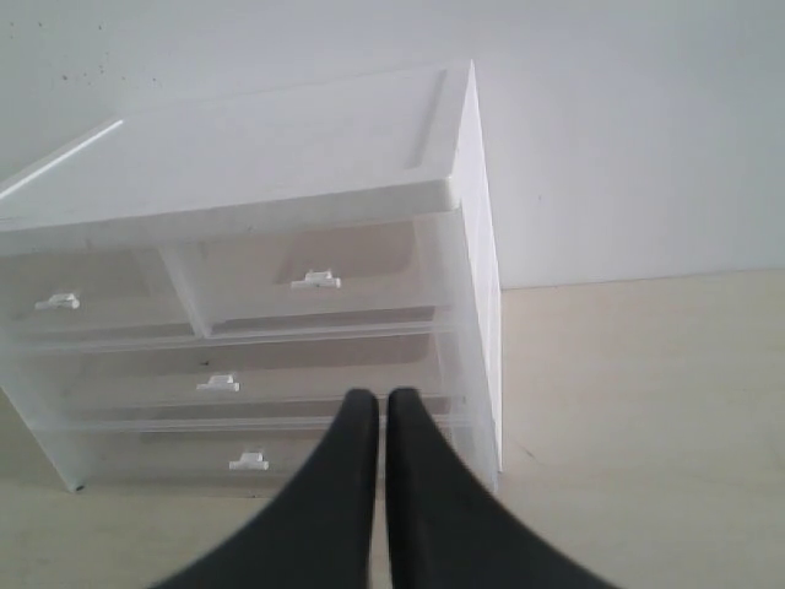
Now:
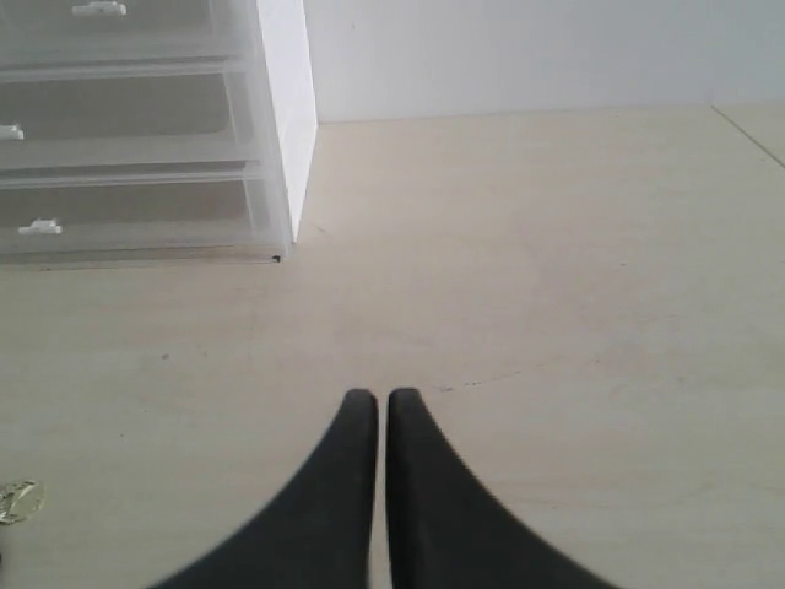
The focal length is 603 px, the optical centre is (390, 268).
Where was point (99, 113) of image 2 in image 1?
[307, 358]
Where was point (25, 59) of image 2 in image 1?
[240, 316]
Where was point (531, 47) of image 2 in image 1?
[751, 201]
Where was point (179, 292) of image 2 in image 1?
hidden
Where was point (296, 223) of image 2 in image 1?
[500, 446]
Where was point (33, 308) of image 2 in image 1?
hidden
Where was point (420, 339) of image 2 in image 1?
out of view
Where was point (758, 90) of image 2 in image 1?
out of view
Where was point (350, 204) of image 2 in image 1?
[555, 410]
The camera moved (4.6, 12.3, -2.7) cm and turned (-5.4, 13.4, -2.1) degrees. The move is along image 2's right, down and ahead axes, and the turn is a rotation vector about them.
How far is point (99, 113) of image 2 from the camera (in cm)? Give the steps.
Same point in image 1: (307, 358)
Lens distortion: small
Corrected for the turn = (307, 358) rotated by (5.4, -13.4, 2.1) degrees = (155, 298)
Parallax in y = 298 - 113 = 185 px
Pixels from centre = 298 - 268 = 30 px
Depth = (focal length * move down - pixels from centre * move ahead) / parallax = (603 * 12.3 - 30 * (-2.7)) / 185 = (7416.9 - (-81)) / 185 = 7497.9 / 185 = 40.5 cm
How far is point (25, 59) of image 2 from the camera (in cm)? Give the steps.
Same point in image 1: (240, 316)
Lens distortion: small
Corrected for the turn = (240, 316) rotated by (5.4, -13.4, 2.1) degrees = (78, 252)
Parallax in y = 252 - 59 = 193 px
Pixels from centre = 252 - 268 = -16 px
Depth = (focal length * move down - pixels from centre * move ahead) / parallax = (603 * 12.3 - (-16) * (-2.7)) / 193 = (7416.9 - 43.2) / 193 = 7373.7 / 193 = 38.2 cm
